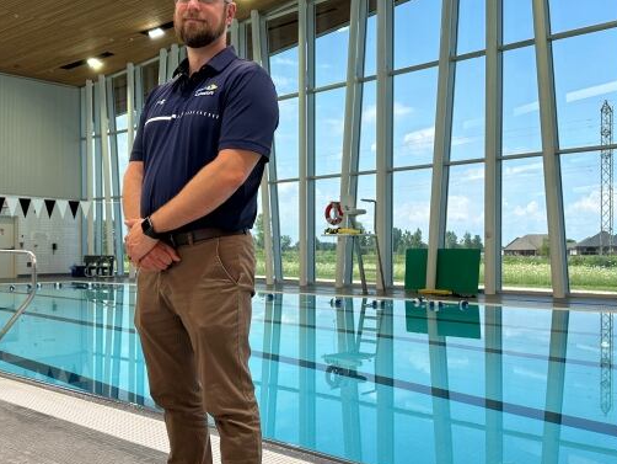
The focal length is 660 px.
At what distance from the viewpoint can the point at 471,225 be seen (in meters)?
11.5

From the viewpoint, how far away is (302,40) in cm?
1355

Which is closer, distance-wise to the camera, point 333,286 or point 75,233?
point 333,286

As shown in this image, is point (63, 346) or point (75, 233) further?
point (75, 233)

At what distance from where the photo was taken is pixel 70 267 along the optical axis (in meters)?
20.0

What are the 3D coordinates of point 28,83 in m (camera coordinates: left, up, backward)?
(8.13, 4.31, -19.21)

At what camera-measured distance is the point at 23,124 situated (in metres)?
19.1

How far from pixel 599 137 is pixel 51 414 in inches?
379

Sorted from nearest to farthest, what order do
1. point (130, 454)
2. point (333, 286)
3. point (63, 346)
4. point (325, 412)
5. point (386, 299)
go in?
point (130, 454), point (325, 412), point (63, 346), point (386, 299), point (333, 286)

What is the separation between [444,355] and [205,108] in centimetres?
428

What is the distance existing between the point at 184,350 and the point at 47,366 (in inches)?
153

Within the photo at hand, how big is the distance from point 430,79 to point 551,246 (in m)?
3.86

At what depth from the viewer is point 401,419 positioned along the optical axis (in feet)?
11.3

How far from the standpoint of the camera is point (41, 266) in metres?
19.2

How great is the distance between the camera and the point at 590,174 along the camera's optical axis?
34.2 ft

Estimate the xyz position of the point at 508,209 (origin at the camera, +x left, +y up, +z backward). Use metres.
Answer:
(-3.38, 0.37, -11.23)

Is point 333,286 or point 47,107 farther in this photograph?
point 47,107

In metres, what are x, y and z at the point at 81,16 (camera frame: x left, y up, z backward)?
(4.88, 4.61, -14.28)

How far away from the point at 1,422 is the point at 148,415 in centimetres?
62

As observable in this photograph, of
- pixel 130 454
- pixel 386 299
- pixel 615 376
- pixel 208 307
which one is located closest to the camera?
pixel 208 307

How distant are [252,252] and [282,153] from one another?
42.3 feet

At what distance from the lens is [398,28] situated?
12.6 metres

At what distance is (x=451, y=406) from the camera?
369 cm
